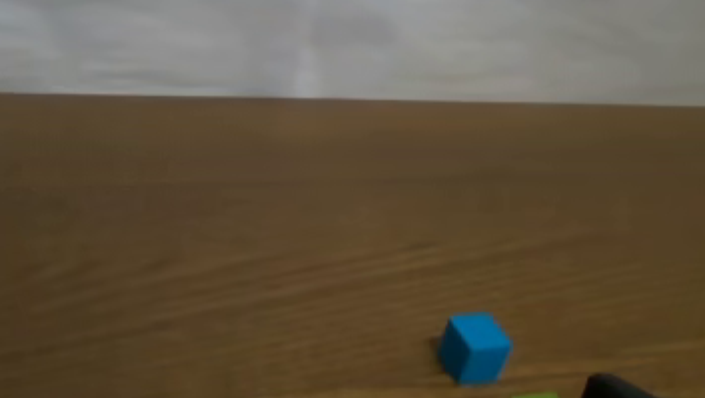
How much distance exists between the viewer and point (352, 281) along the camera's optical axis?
437mm

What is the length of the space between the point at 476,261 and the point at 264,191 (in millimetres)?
167

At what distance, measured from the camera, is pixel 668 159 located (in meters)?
0.754

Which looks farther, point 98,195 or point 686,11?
point 686,11

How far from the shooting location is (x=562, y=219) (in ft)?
1.894

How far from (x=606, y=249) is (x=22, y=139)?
0.478 m

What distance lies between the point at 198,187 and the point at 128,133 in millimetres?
103

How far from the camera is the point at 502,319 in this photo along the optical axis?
17.23 inches

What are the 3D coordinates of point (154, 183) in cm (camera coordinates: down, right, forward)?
(-1.2, -15.3, 48.3)

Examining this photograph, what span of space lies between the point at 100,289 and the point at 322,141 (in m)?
0.288

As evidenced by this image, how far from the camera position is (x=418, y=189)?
569mm

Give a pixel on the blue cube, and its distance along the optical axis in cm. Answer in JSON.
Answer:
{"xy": [474, 347], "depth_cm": 36.6}

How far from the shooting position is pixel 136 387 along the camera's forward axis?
0.318 metres

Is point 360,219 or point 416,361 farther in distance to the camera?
point 360,219

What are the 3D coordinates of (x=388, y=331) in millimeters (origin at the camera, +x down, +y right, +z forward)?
(79, 20, 401)

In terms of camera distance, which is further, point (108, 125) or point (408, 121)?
point (408, 121)

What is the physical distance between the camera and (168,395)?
1.049 feet

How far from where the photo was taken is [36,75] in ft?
1.859
